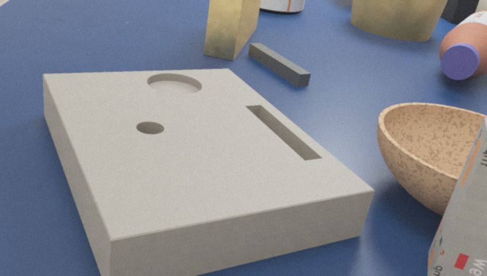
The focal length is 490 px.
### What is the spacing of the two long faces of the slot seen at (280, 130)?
about 0.010 metres

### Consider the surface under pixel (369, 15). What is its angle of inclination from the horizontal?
about 82°

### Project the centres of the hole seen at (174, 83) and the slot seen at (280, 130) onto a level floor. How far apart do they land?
about 0.074 metres

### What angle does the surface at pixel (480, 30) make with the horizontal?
about 24°

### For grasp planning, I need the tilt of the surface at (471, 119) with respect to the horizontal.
about 82°

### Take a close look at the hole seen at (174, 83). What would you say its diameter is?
about 0.032 metres

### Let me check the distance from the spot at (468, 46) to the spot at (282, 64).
about 0.163 metres

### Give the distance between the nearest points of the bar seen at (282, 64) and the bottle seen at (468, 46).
about 0.130 metres

